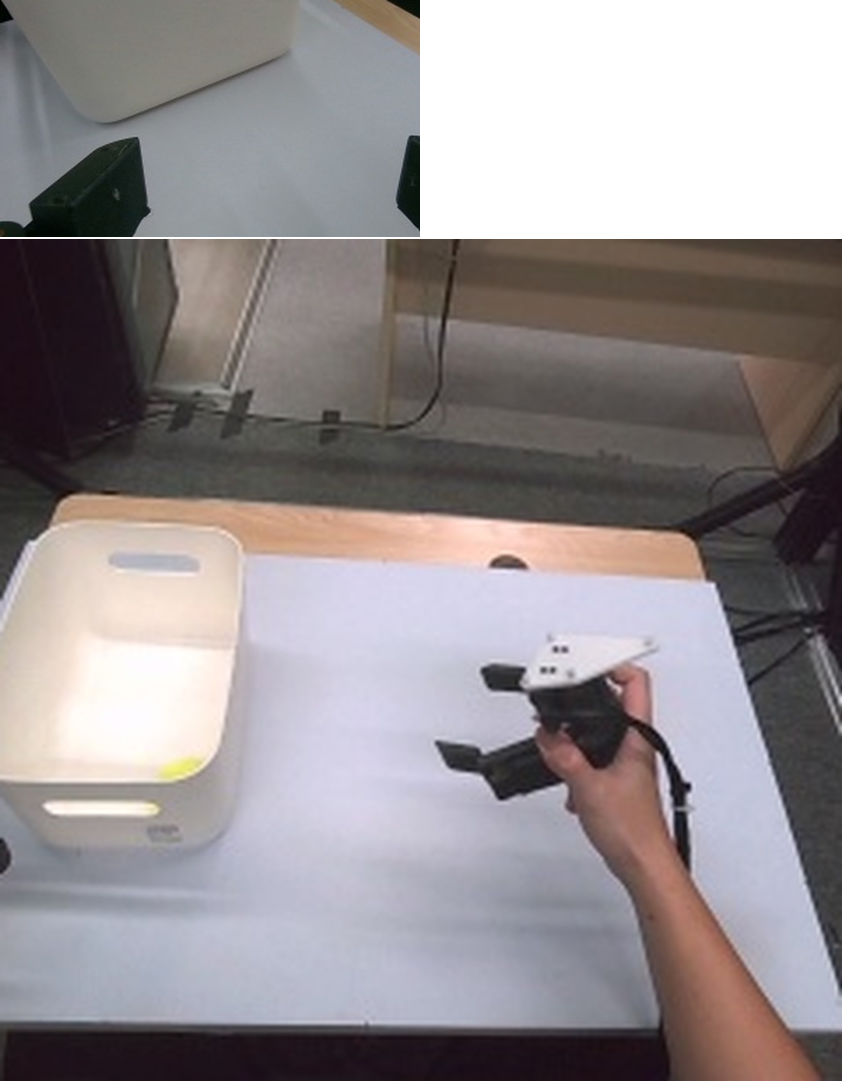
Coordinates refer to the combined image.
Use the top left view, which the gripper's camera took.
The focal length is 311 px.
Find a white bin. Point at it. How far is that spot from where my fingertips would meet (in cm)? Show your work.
Where the fingertips would meet: pixel (274, 177), depth ≈ 11.2 cm
White bin: pixel (156, 47), depth ≈ 25.6 cm
Ahead = object depth - fingertip depth = 25.6 - 11.2 = 14.4 cm
Right of the fingertips ≈ -8.7 cm
Down from the fingertips ≈ -9.9 cm
Straight-line distance = sqrt(ahead^2 + right^2 + down^2) = sqrt(14.4^2 + (-8.7)^2 + (-9.9)^2) = 19.5 cm
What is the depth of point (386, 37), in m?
0.385
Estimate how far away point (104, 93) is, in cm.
26.3
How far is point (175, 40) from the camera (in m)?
0.262
